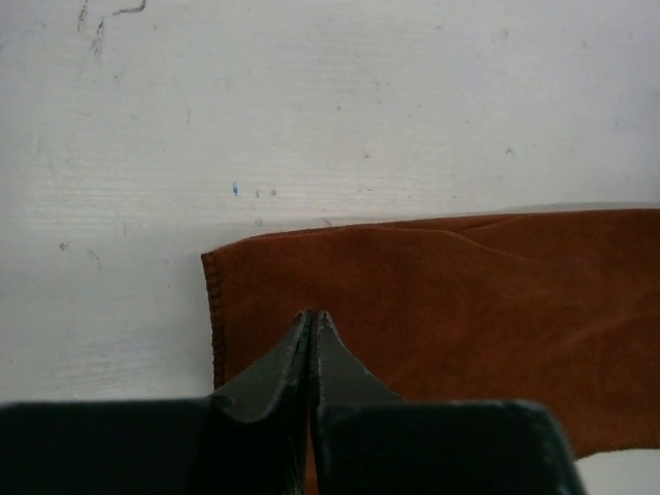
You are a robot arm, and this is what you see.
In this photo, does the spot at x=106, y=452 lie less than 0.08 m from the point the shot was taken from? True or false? true
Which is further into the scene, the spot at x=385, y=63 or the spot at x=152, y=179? spot at x=385, y=63
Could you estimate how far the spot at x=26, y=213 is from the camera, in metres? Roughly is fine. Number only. 0.17
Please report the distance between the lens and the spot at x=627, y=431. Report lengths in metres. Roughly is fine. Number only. 0.26
